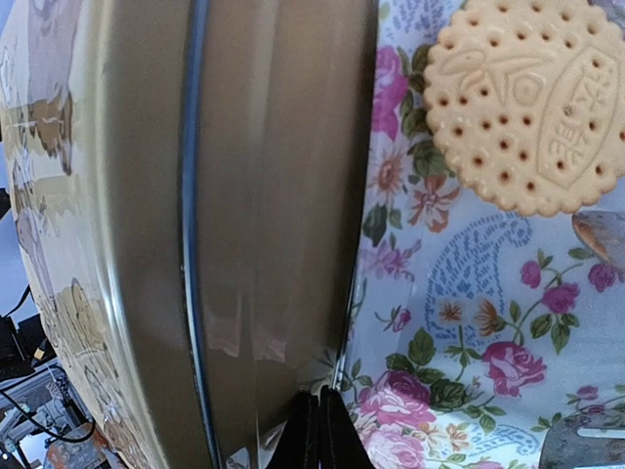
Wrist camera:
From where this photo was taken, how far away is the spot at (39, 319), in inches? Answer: 13.9in
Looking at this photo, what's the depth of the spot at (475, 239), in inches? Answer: 2.9in
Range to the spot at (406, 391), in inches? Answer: 3.7in
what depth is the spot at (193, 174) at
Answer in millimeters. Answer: 48mm
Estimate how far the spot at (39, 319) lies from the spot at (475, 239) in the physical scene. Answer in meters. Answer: 0.528m
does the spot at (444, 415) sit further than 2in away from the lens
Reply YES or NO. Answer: YES
